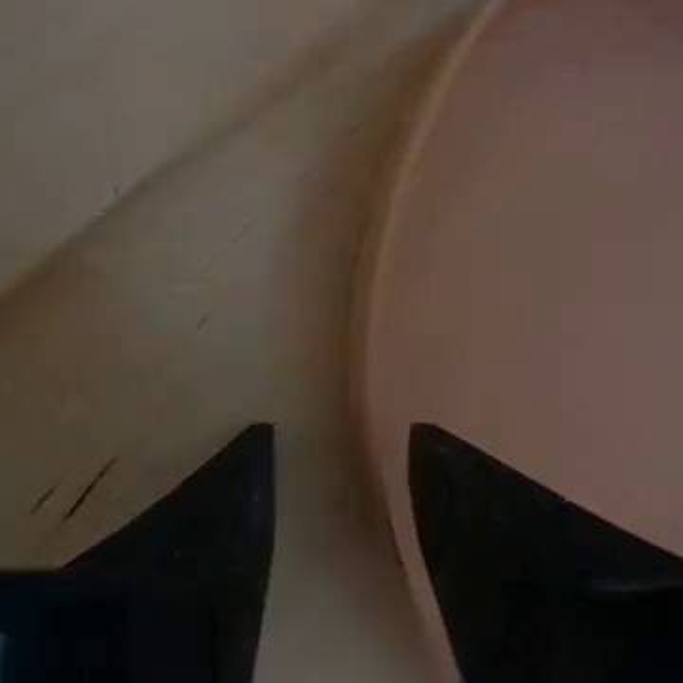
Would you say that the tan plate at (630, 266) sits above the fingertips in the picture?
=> Yes.
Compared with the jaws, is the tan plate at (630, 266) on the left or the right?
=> Right.
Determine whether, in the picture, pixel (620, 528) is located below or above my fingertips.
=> Below.
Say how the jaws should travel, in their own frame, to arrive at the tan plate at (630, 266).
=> 7.3 centimeters right / 2.3 centimeters up / 5.2 centimeters forward.
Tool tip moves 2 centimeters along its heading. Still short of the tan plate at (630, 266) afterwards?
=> Yes.
